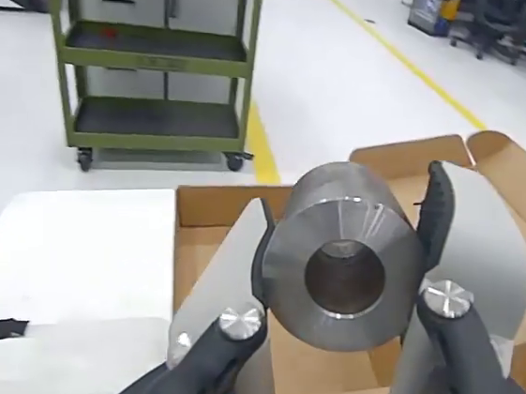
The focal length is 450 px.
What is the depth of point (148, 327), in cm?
37.3
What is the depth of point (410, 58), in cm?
344.9
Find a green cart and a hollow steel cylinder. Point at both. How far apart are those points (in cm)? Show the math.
Green cart: at (155, 64), depth ≈ 151.9 cm
Hollow steel cylinder: at (342, 273), depth ≈ 11.1 cm
Difference across the image ≈ 75.5 cm
Depth difference = 151.9 - 11.1 = 140.8 cm
Straight-line distance = √(difference across the image² + depth difference²) = √(75.5² + 140.8²) = 159.8 cm
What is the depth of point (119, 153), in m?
1.78
